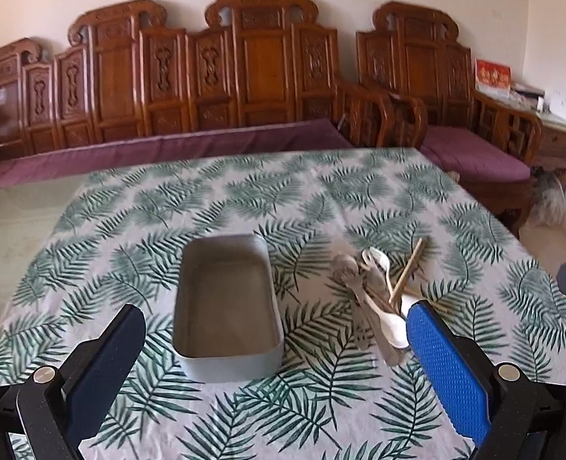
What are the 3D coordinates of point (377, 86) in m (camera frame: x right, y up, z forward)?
(0.450, 0.673, 1.374)

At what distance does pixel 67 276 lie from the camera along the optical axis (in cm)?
45.6

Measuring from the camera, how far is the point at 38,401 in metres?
0.055

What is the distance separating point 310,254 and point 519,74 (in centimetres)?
204.0

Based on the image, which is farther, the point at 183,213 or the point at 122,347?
the point at 183,213

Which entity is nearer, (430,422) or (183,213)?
(430,422)

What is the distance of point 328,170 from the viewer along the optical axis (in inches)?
30.59

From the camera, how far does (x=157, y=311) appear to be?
1.363 ft

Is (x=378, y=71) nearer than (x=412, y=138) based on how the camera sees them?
No

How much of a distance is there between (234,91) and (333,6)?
0.648 m

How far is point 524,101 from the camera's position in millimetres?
1372

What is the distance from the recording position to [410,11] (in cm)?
126.1

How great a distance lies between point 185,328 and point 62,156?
1.306 m

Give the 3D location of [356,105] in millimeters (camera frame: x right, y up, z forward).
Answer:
(288, 480, 1169)

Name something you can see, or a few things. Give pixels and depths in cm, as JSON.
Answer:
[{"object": "grey rectangular tray", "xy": [226, 364], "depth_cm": 31.0}, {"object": "leaf-patterned tablecloth", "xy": [276, 434], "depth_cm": 28.4}, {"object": "carved wooden bench", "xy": [255, 67], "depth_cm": 132.0}]

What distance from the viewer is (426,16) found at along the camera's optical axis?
1.276 meters

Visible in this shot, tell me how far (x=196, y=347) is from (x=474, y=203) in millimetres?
657

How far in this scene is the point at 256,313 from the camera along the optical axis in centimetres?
41.7
